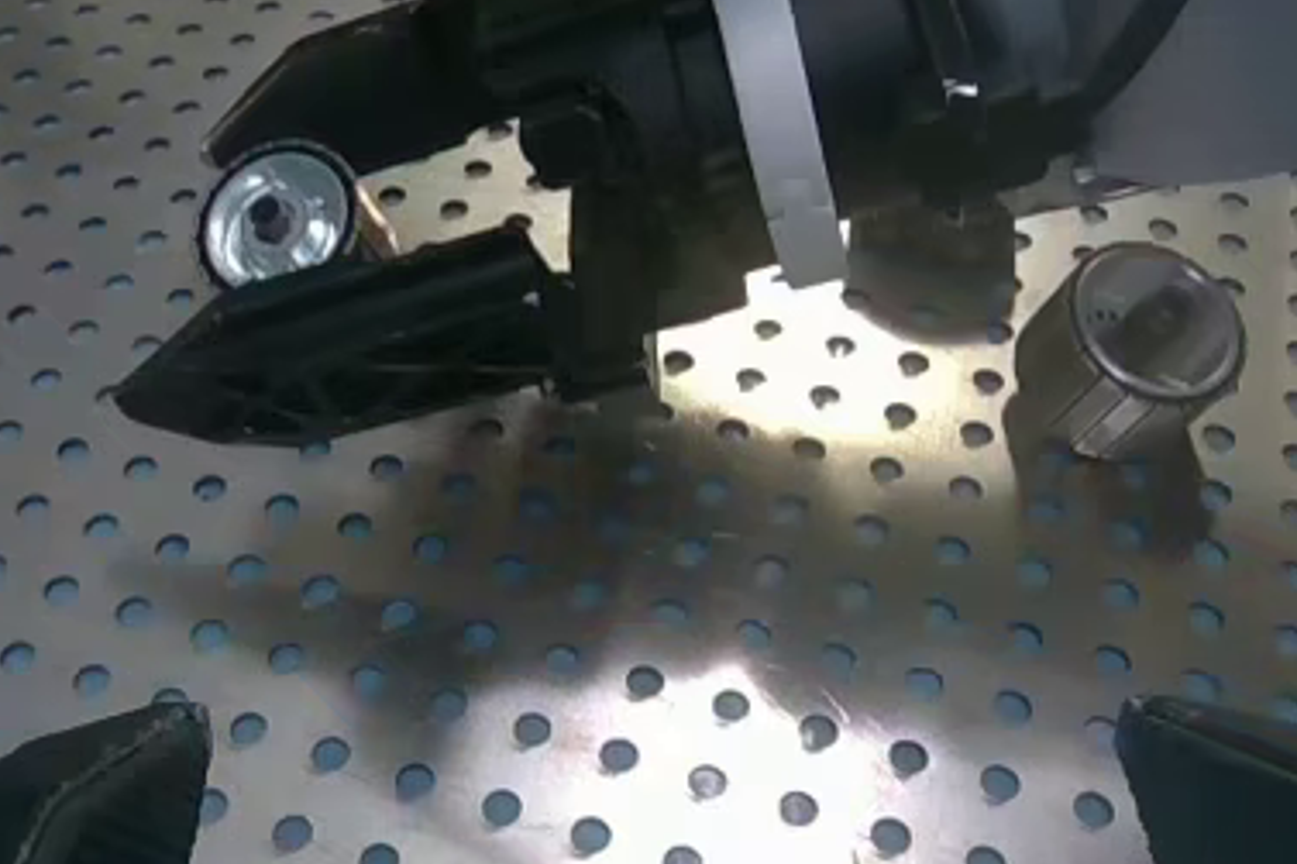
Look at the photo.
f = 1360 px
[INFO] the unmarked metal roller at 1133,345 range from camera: 25 centimetres
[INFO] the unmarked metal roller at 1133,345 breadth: 4 centimetres
